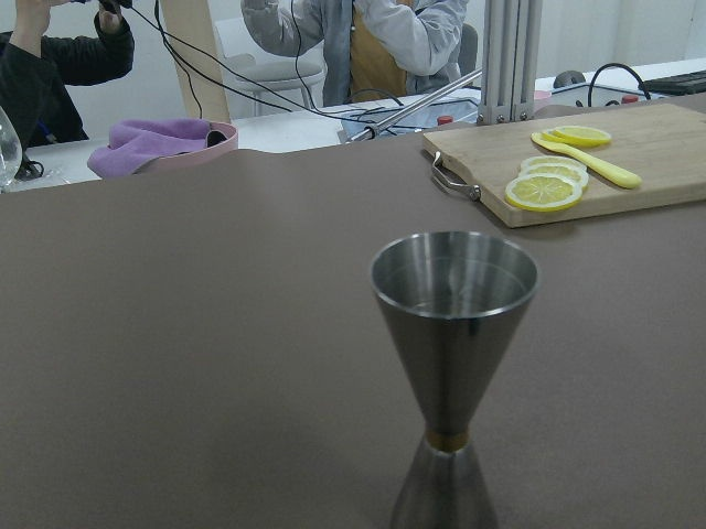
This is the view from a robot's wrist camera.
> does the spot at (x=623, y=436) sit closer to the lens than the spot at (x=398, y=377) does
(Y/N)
Y
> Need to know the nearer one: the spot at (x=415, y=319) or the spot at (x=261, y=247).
spot at (x=415, y=319)
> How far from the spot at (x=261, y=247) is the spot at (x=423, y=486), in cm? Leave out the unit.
27.6
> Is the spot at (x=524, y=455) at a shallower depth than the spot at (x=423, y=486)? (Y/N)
N
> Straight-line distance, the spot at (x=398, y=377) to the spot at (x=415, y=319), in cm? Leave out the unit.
15.4
